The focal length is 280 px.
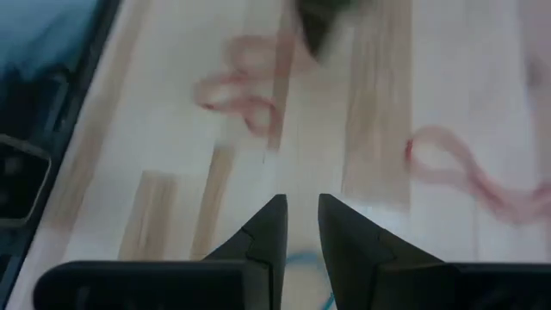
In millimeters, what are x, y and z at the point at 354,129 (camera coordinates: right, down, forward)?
(55, -19, 197)

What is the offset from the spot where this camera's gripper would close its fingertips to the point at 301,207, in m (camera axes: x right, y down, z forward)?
(0.006, 0.014, 0.072)

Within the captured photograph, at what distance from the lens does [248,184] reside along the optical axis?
0.184 m

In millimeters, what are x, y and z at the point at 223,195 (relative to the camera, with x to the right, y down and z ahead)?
(-35, 25, 182)

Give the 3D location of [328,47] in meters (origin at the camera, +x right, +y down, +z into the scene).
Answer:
(0.040, -0.084, 0.215)

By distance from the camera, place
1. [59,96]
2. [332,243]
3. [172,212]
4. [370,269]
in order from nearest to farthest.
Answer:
[370,269], [332,243], [172,212], [59,96]

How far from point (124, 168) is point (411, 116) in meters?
0.203

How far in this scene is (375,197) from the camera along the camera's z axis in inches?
7.23

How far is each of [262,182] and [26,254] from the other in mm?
150

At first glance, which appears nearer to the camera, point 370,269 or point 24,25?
point 370,269

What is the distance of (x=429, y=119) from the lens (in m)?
0.200

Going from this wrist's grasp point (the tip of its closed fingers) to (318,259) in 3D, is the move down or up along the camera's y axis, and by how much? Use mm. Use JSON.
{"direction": "down", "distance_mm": 45}

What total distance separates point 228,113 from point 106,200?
3.85 inches

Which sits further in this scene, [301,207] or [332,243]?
[301,207]

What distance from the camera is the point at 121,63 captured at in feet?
0.679

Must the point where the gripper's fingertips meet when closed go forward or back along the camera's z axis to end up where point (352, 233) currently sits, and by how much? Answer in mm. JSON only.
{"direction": "back", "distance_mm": 37}

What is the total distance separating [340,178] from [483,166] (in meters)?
0.101

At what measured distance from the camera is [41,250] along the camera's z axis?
0.169 meters

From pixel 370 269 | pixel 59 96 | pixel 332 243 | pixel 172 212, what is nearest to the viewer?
pixel 370 269

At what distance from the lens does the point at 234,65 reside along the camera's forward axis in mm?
209

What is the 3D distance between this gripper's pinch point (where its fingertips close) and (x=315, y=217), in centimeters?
7.4

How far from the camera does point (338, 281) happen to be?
0.270ft

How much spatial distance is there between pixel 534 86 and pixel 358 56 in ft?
0.441

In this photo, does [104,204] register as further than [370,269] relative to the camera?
Yes

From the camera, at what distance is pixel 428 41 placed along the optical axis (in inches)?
8.62

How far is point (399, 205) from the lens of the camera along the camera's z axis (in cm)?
18.3
